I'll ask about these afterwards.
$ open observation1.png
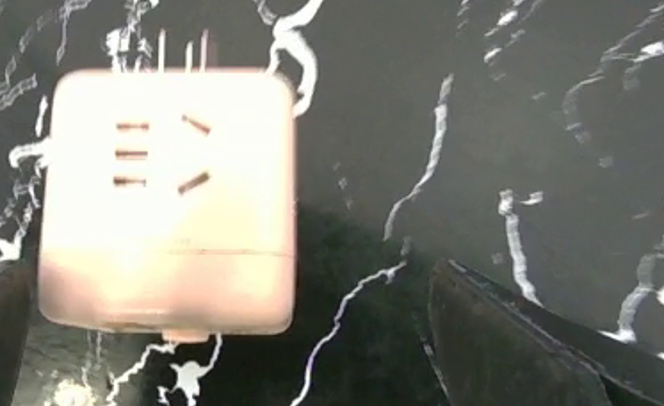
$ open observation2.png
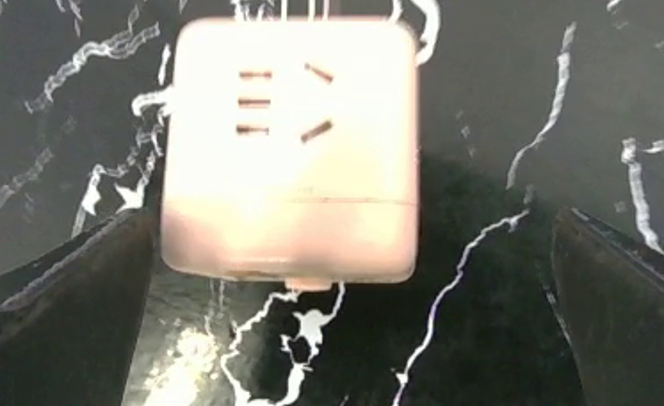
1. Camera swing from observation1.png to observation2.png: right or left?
left
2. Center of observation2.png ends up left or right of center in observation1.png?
left
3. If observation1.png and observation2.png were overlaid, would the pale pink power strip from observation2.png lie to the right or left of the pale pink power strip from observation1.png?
right
